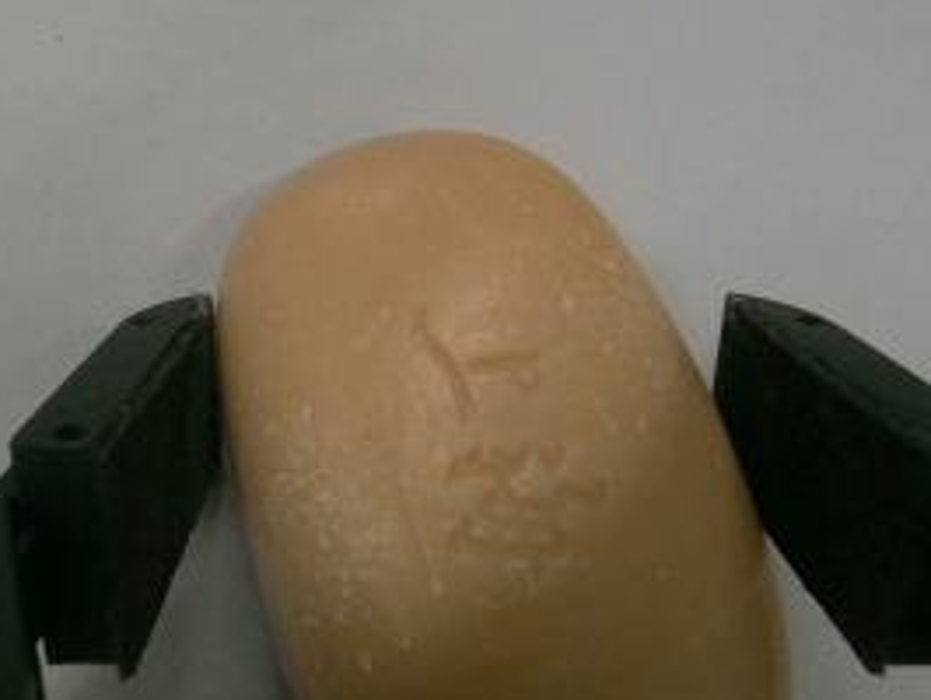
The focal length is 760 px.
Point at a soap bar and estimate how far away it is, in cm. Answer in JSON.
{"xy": [505, 530], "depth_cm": 6.8}
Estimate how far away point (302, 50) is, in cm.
13.4
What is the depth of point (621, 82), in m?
0.134
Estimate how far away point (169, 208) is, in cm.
12.0
